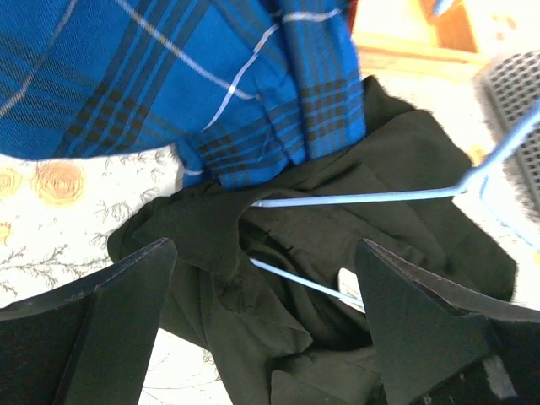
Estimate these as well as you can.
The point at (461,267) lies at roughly 335mm from the camera.
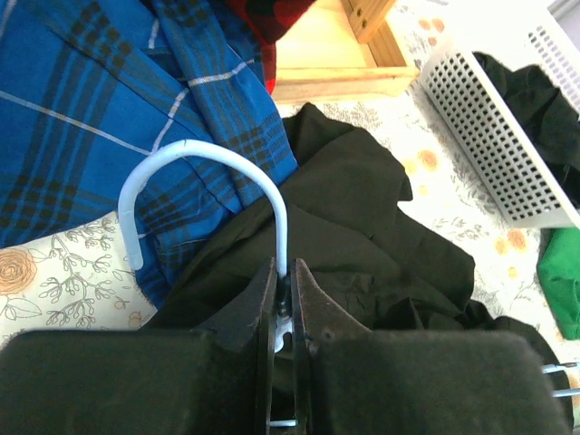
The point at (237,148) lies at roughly 264mm from the camera.
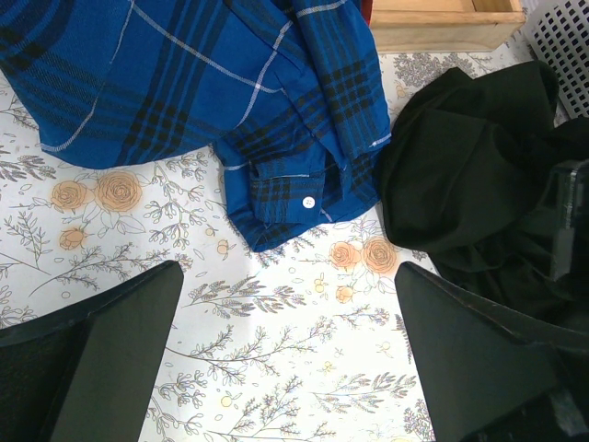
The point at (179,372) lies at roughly 303mm from the camera.
